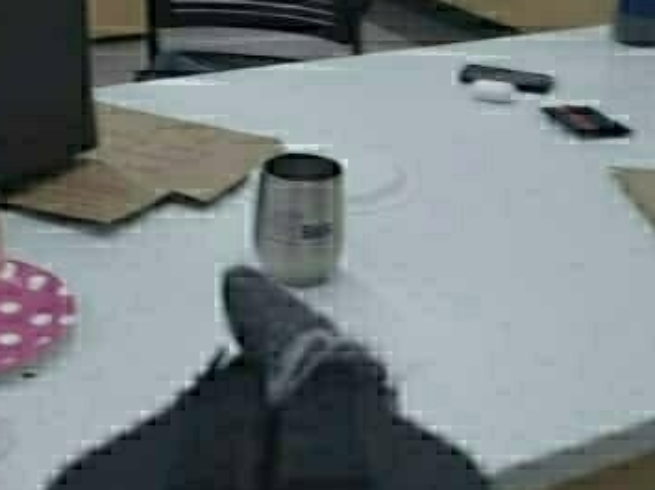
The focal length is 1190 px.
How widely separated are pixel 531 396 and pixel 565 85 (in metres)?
0.803

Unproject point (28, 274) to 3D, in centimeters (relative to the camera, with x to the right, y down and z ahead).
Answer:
(-25.4, 2.5, 101.3)

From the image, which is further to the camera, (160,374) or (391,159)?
(391,159)

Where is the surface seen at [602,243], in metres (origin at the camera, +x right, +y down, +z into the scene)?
(0.265, -0.002, 1.150)

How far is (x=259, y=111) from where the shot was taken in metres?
1.440

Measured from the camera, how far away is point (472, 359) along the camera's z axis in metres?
0.937

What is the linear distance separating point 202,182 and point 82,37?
18.8 cm

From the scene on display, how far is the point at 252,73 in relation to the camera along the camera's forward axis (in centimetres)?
157.5

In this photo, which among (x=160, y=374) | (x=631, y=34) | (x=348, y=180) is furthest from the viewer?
(x=631, y=34)

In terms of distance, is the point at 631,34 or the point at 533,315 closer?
the point at 533,315

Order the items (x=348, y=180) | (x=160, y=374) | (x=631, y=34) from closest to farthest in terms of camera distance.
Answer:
(x=160, y=374) → (x=348, y=180) → (x=631, y=34)

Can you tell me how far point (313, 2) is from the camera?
99.30 inches

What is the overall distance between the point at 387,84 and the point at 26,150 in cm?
55.0

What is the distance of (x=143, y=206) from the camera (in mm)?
1147

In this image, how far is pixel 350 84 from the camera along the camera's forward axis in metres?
1.553

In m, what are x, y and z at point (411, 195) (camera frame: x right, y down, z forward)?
(0.087, -0.051, 1.231)

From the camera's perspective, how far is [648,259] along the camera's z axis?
3.667ft

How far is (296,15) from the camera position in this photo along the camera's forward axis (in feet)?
8.264

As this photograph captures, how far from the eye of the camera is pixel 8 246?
3.548 feet

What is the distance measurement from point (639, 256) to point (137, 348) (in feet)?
1.606

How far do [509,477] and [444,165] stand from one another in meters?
0.564

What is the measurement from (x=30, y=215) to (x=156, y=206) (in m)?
0.121

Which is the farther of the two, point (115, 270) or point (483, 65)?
point (483, 65)
